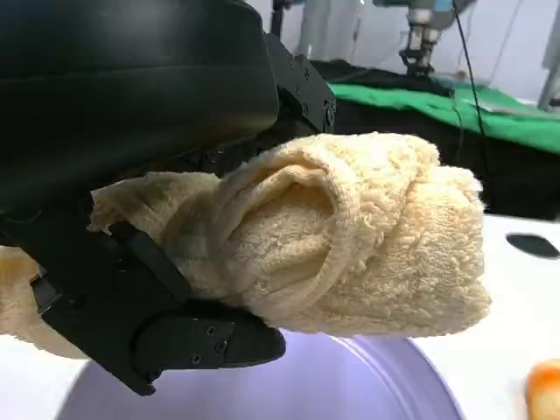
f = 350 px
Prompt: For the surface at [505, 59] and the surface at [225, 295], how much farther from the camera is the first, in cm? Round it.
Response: 152

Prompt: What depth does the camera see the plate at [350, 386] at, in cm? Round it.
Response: 21

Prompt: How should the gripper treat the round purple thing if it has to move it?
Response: Keep it level, grip the rim

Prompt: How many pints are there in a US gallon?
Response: 8 pints

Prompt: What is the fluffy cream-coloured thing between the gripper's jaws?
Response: A towel

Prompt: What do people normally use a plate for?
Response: Serving food

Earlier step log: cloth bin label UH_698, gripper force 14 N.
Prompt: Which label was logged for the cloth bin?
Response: UH_698

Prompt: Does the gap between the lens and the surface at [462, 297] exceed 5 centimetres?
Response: yes

